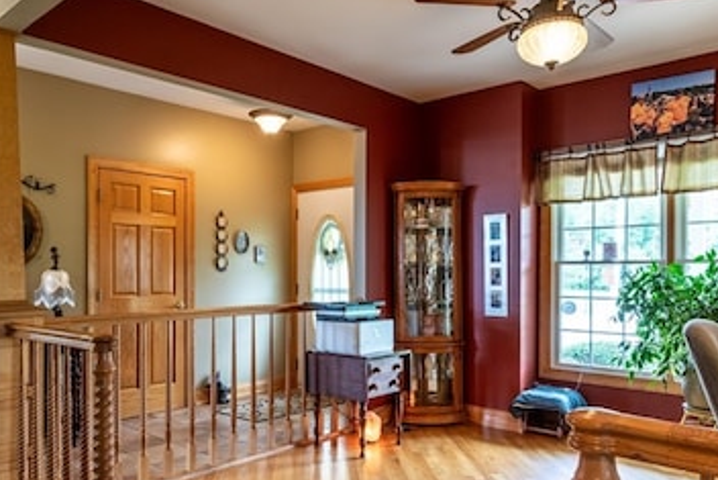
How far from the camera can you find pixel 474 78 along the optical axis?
4.49m

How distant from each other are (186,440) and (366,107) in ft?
9.17

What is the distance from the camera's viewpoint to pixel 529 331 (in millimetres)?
4541

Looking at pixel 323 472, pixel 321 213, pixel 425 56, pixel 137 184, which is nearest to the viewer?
pixel 323 472

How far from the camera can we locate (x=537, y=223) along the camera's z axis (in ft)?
15.4

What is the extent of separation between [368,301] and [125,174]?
2225mm

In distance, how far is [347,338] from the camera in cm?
390

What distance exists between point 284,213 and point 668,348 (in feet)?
12.1

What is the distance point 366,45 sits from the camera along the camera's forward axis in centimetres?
383

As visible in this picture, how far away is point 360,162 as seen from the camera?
461cm

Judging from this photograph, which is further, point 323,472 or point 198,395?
point 198,395

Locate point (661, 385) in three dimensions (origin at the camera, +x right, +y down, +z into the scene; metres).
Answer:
(2.07, 1.01, 4.09)

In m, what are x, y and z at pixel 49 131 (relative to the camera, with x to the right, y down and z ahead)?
(-2.29, -0.79, 4.28)

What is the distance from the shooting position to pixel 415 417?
4.50 m

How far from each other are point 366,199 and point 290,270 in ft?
5.70

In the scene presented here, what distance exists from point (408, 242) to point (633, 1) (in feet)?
8.10

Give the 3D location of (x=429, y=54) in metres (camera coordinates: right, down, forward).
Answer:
(0.45, -1.21, 3.99)

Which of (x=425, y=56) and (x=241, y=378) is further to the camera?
(x=241, y=378)

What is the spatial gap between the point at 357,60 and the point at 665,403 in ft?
10.4

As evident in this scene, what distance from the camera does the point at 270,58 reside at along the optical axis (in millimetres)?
3832

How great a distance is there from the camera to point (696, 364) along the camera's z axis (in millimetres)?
2105

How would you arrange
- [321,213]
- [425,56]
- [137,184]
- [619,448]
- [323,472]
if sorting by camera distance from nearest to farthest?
1. [619,448]
2. [323,472]
3. [425,56]
4. [137,184]
5. [321,213]
